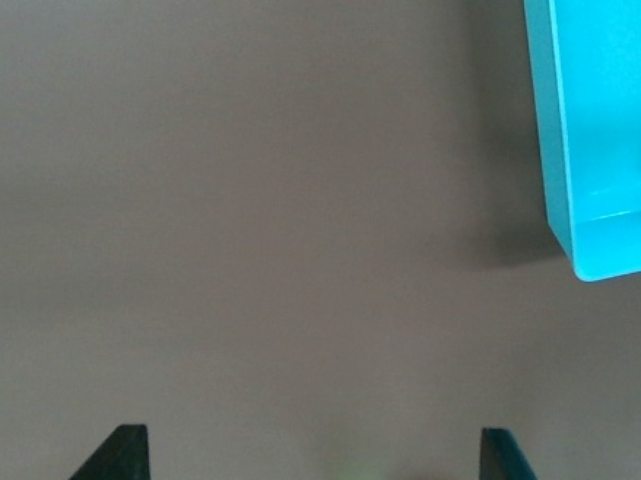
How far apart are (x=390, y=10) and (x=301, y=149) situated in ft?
0.487

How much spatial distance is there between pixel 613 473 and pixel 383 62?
0.558m

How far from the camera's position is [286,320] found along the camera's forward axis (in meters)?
0.608

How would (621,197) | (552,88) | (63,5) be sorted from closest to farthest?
(552,88)
(63,5)
(621,197)

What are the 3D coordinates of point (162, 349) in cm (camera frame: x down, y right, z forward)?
(12.0, -17.2, 63.0)

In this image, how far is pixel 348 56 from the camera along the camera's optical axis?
1.661 feet

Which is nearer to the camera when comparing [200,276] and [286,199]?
[286,199]

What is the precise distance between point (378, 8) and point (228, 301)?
0.326 m

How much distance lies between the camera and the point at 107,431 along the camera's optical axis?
26.61 inches

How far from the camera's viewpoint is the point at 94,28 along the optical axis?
51.1cm

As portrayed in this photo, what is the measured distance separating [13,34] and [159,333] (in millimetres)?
320

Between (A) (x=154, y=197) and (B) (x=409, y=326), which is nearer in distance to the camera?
(A) (x=154, y=197)

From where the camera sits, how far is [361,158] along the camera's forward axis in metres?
0.540

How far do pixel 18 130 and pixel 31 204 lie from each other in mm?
74

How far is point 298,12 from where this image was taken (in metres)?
0.496

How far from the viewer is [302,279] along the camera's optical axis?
0.590 meters

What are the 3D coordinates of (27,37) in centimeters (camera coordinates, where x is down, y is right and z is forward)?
(-18.2, -26.2, 51.8)

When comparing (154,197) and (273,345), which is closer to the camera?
(154,197)

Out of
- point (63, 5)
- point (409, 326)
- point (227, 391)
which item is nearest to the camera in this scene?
point (63, 5)

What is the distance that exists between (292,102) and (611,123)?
30.1 centimetres

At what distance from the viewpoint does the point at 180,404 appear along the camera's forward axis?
65.7cm

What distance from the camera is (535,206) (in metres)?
0.548

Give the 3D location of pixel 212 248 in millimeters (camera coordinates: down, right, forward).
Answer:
(9, -109, 583)
